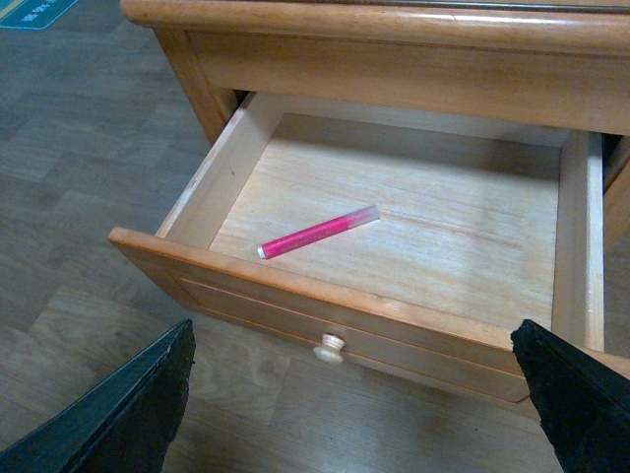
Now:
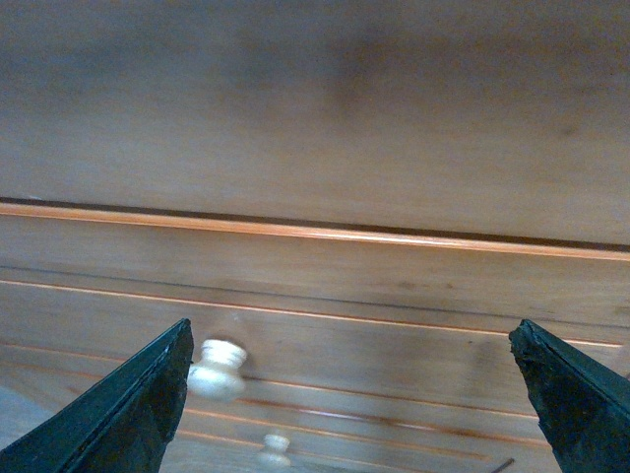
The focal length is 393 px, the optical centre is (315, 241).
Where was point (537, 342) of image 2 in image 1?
on the gripper
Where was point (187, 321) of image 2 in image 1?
on the gripper
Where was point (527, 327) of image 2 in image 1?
on the gripper
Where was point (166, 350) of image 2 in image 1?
on the gripper
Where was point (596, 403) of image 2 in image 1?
on the gripper
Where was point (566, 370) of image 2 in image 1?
on the gripper
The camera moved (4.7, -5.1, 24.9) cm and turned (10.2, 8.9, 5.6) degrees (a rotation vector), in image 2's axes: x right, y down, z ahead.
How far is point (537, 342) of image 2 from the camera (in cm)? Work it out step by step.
In image 1: it moves with the camera, so can't triangulate
Depth by eye ~ 8.8 cm
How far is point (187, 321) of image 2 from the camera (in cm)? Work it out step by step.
In image 1: it moves with the camera, so can't triangulate
Depth by eye ~ 9.3 cm
